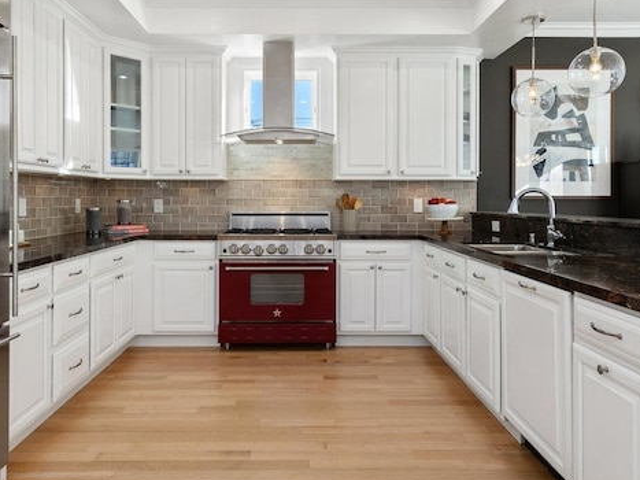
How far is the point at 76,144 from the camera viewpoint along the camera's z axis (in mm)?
3573

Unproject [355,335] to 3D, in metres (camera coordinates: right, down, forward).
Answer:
(0.28, 0.77, 4.26)

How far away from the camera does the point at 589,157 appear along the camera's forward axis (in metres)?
4.80

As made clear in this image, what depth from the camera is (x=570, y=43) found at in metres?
4.83

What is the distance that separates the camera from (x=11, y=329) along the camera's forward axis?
221 cm

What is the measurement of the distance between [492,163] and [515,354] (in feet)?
9.06

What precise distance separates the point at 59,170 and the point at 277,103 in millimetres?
1780

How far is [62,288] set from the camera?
8.87ft

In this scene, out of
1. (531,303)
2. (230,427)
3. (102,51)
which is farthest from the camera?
(102,51)

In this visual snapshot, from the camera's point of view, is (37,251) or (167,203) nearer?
(37,251)

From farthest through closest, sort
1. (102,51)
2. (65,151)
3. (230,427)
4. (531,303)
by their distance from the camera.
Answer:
(102,51) → (65,151) → (230,427) → (531,303)

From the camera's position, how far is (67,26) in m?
3.41

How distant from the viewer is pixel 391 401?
121 inches

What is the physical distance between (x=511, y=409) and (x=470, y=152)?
99.4 inches

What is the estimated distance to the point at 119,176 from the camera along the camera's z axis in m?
4.20

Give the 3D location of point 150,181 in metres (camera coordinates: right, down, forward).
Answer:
(-1.52, -0.52, 4.64)

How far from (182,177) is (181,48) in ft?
3.47

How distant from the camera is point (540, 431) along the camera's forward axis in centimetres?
217

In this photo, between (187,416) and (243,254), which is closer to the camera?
(187,416)

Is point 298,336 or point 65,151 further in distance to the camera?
point 298,336

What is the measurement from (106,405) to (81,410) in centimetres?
13

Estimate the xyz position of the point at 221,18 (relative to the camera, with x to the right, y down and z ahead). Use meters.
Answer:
(-0.76, -1.70, 4.01)

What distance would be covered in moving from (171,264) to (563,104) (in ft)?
12.1
